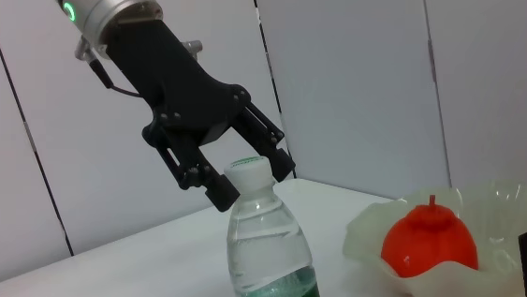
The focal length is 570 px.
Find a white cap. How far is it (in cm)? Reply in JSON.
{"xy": [247, 168], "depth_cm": 38.0}
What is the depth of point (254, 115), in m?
0.426
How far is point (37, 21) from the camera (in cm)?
82.1
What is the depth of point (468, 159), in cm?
65.4
